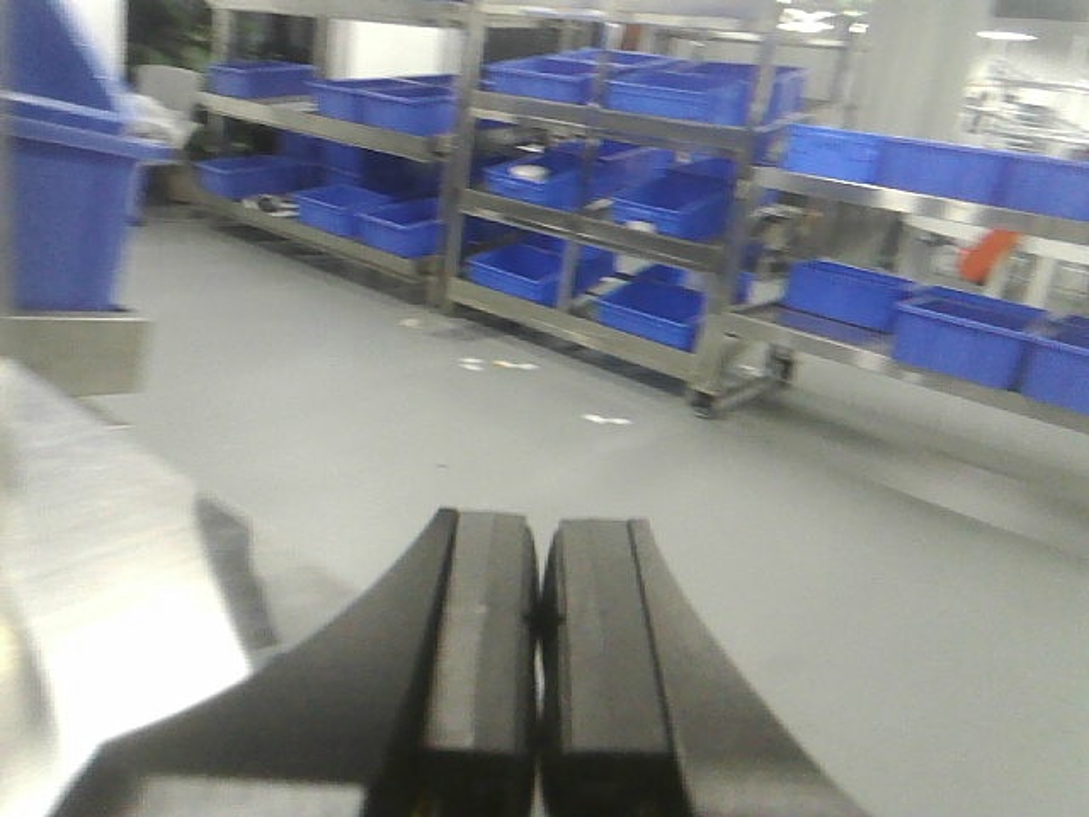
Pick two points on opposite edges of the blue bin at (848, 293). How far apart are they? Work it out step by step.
Actual size: about 17.9 cm
Endpoints: (842, 320), (856, 267)
Size in the image = sqrt((856 - 842)^2 + (320 - 267)^2) = 55 px
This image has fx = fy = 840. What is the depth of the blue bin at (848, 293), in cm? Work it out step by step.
Depth = focal length * actual size / size in the image = 840 * 17.9 / 55 = 273.4 cm
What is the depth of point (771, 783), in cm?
6.5
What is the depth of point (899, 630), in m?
1.802
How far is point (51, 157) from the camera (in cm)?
67.1
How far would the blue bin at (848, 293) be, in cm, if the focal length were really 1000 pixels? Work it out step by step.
Depth = focal length * actual size / size in the image = 1000 * 17.9 / 55 = 325.5 cm
